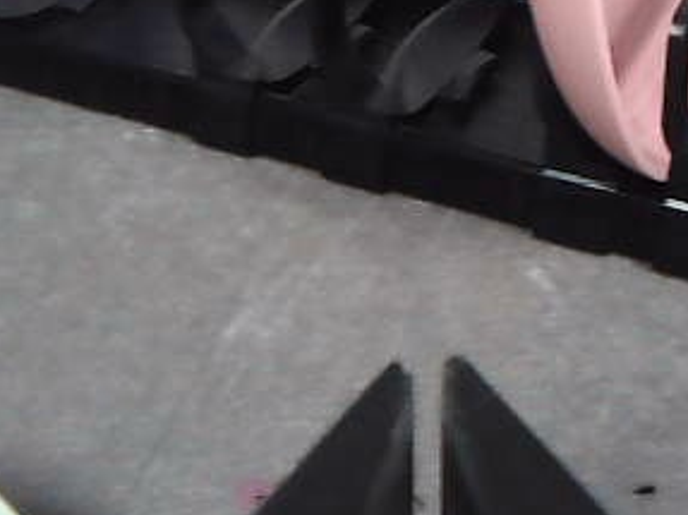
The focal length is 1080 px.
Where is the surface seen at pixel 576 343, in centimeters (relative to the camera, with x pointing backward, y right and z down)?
(-29.3, 6.3, 2.3)

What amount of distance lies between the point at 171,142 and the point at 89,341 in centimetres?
9.6

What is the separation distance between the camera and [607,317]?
300 millimetres

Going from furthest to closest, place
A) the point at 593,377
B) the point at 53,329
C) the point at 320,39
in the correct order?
the point at 320,39, the point at 53,329, the point at 593,377

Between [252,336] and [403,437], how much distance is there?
0.198 m

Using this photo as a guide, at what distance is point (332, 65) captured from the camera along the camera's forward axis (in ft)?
1.123

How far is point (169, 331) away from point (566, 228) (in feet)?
0.388

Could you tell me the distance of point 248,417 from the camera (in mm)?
281

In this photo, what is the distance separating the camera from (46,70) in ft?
1.312

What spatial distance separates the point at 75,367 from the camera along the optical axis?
30.0 cm

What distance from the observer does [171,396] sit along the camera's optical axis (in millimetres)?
289

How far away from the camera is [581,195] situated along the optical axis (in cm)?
31.1

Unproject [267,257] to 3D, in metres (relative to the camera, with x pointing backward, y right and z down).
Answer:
(-0.329, -0.023, 0.000)

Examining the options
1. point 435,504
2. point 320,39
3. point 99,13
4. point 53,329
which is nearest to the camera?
point 435,504

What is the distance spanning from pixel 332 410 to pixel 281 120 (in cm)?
11.2

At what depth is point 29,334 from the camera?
310 mm

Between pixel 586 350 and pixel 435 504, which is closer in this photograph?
pixel 435 504

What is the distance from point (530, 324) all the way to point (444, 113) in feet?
0.312

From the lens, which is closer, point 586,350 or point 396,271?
point 586,350

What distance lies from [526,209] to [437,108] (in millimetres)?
59

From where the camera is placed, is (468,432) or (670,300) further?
(670,300)

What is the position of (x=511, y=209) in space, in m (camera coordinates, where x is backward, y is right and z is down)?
(-0.328, 0.051, -0.014)

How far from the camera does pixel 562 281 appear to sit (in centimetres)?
31.2
